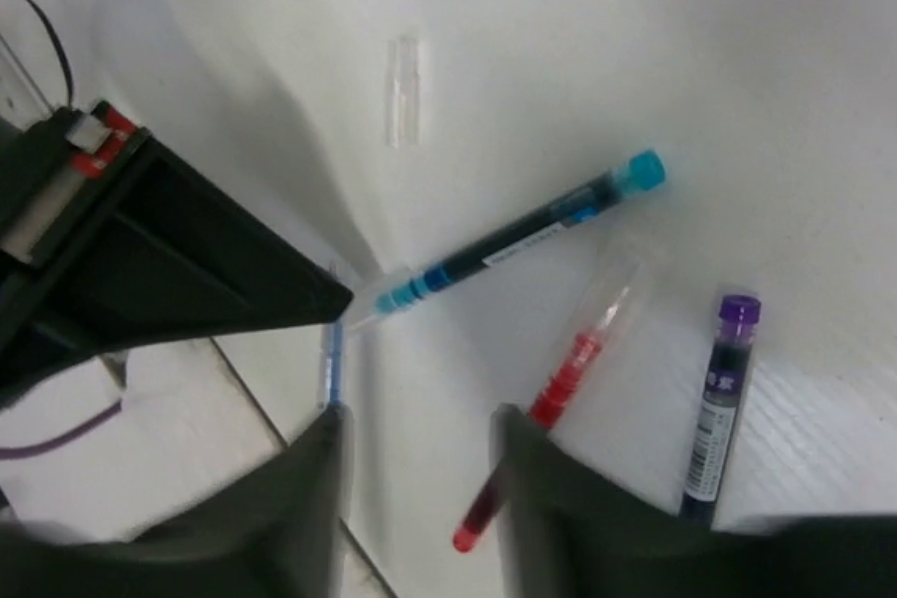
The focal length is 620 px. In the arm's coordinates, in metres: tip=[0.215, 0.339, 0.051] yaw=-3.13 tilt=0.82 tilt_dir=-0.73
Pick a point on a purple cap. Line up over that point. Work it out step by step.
Purple cap: at (739, 309)
Spot straight below the gripper: (545, 343)
Gap right in the picture ≈ 0.055 m
Gap up in the picture ≈ 0.022 m
Picture right, in the arm's axes = (cos(yaw), sin(yaw)) = (cos(-3.13), sin(-3.13)) = (-1.000, -0.012)
Picture up, in the arm's axes = (-sin(yaw), cos(yaw)) = (0.012, -1.000)
Move = gap right × picture right + gap up × picture up = 0.055 × (-1.000, -0.012) + 0.022 × (0.012, -1.000) = (-0.055, -0.023) m
Target = tip + move = (0.215, 0.339) + (-0.055, -0.023) = (0.160, 0.316) m
Distance to move = √((-0.055)² + (-0.023)²) = 0.060 m
Lined up before moving (within 0.02 m)? 0.060 ≥ 0.02, so no
